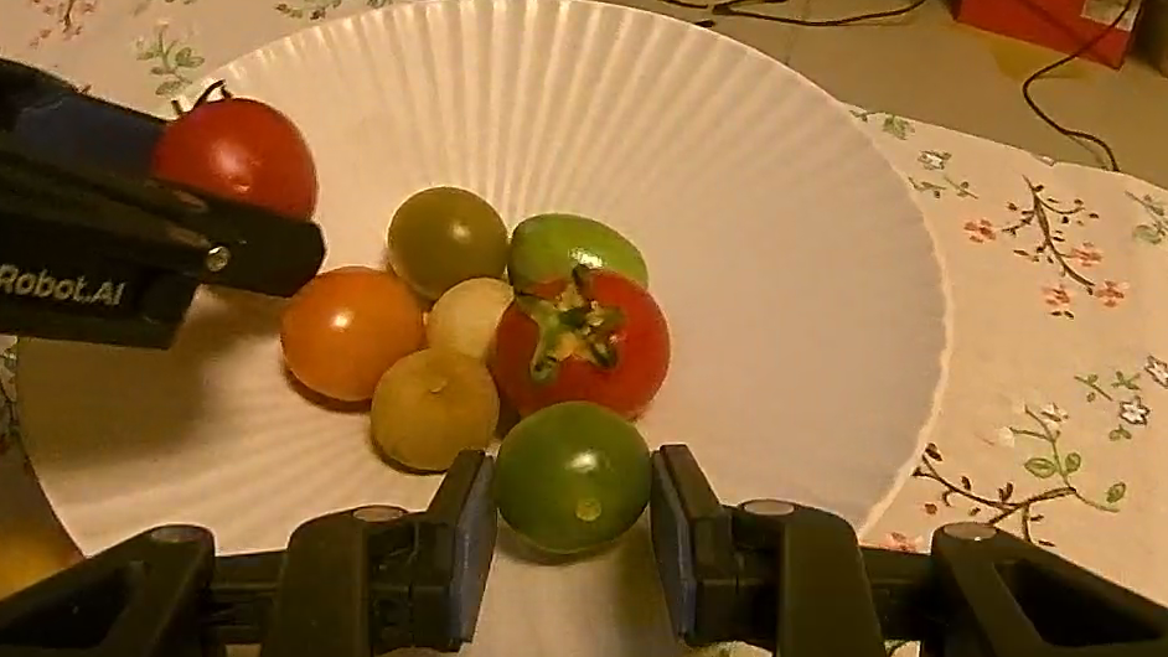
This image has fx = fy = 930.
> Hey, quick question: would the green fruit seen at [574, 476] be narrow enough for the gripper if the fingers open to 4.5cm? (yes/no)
yes
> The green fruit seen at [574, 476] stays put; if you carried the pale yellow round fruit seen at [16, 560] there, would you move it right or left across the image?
right
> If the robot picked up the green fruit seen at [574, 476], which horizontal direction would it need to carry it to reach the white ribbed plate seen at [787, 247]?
right
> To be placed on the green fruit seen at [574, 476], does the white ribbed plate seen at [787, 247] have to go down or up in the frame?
down
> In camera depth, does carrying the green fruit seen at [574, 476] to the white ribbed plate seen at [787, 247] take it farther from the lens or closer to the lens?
farther
